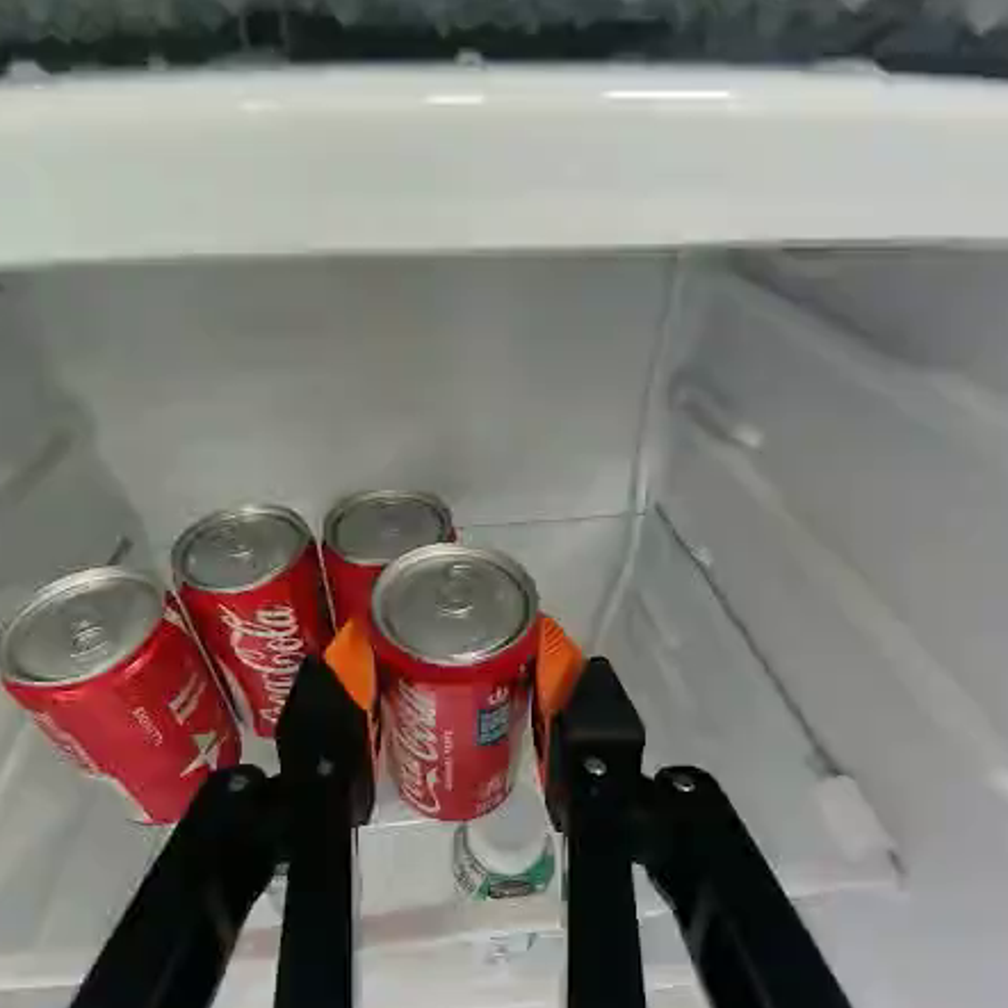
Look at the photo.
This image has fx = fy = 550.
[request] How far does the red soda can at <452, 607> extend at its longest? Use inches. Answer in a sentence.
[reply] The longest visible dimension of the red soda can at <452, 607> is 3.4 in.
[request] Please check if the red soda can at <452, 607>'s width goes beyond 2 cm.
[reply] yes
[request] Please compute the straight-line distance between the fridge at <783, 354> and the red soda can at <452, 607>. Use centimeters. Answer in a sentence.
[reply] The direct distance between the fridge at <783, 354> and the red soda can at <452, 607> works out to 22.9 cm.
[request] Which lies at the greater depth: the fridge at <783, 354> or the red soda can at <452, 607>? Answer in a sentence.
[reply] Between the red soda can at <452, 607> and the fridge at <783, 354>, the one that lies farther from the camera is the fridge.
